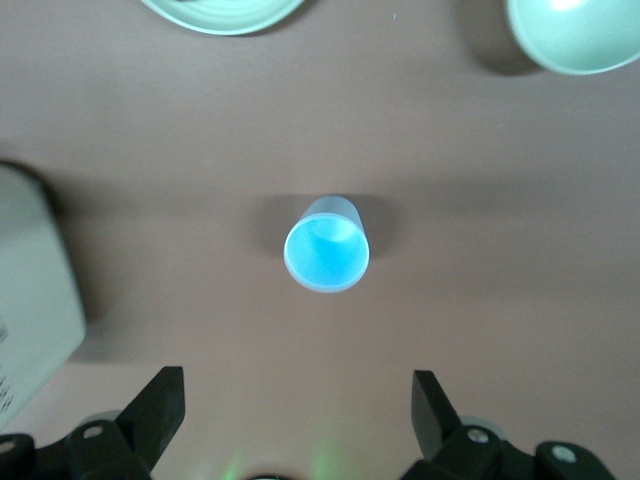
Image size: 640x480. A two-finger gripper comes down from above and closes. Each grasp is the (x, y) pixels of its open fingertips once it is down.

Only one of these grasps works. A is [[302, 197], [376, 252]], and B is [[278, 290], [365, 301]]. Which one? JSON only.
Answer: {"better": "A", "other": "misses"}

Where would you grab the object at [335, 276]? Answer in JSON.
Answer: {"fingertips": [[279, 235], [375, 247]]}

